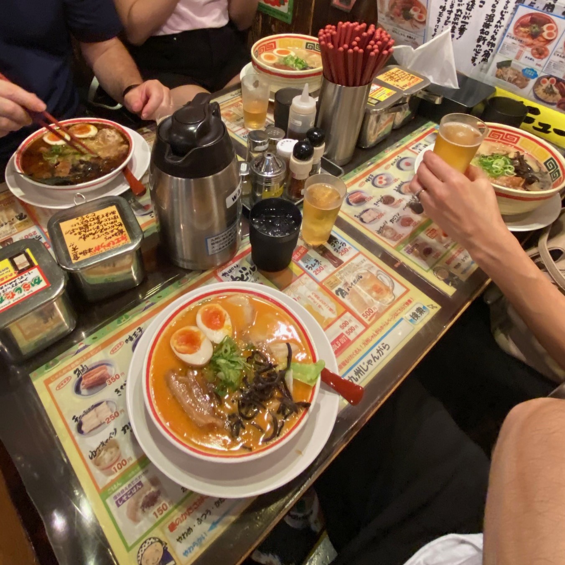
I'm curious how long the stainless steel thermos carafe at <197, 186> is.
Approximately 21.4 centimetres
Would a ruler show the stainless condiment container at <99, 245> as wider than 7 centimetres?
Yes
what is distance between the metal tray at <325, 169> and the stainless condiment container at <99, 245>
Approximately 43.9 centimetres
distance from the laminated menu placemat at <404, 213> to the stainless steel thermos carafe at <197, 186>?
Approximately 40.0 centimetres
